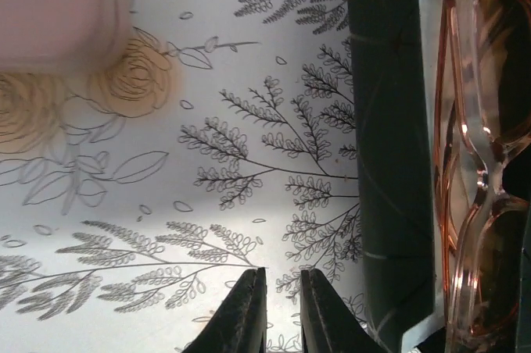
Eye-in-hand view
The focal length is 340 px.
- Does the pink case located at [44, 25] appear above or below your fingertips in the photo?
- Above
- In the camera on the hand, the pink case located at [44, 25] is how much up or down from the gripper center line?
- Up: 0.067 m
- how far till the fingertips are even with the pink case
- 0.043 m
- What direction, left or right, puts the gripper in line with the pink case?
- Left
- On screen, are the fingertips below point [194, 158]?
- Yes
